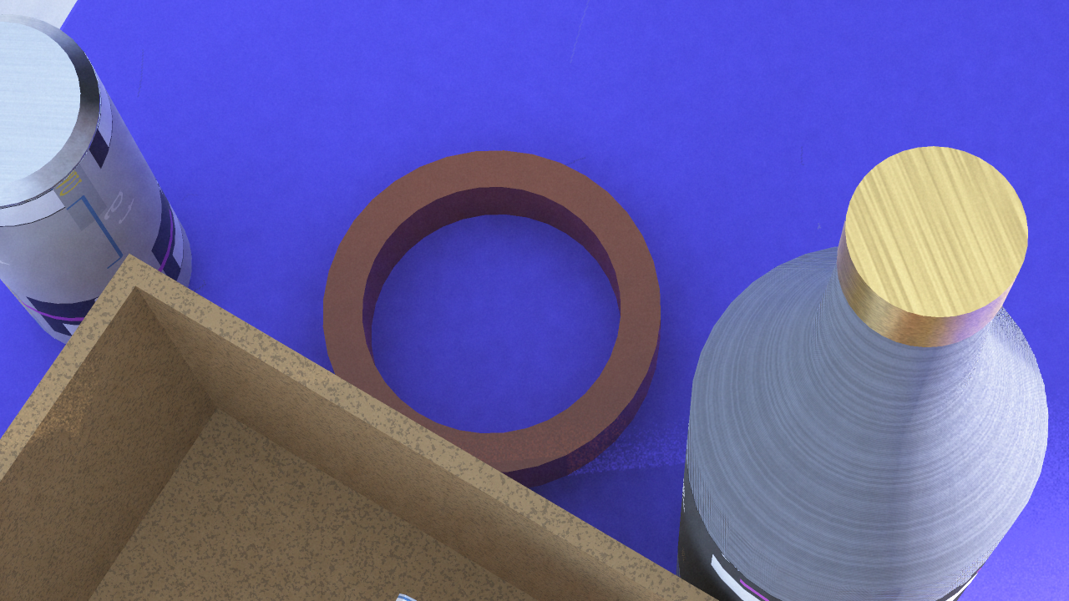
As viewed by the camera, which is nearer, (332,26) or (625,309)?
(625,309)

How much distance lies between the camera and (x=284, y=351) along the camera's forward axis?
1.847 ft

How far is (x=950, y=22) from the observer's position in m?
0.713

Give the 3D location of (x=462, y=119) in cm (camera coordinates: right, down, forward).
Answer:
(-2.3, -5.7, 71.0)

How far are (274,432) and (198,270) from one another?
6.7cm

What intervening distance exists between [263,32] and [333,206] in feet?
0.210

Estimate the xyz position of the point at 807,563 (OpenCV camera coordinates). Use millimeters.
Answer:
(57, 55, 471)

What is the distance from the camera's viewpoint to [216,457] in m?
0.676

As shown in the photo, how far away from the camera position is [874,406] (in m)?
0.423

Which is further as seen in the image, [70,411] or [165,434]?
[165,434]

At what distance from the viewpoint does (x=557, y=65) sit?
0.714m

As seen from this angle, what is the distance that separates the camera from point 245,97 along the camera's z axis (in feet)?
2.347

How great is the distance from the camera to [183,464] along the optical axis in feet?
2.218

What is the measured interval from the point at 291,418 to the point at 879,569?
20.6 cm

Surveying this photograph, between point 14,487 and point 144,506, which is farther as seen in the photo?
point 144,506

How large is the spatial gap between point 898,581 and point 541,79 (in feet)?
0.931

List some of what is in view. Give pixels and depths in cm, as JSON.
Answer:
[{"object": "bottle", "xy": [870, 401], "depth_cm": 42.2}]

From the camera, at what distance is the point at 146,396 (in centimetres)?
61.9
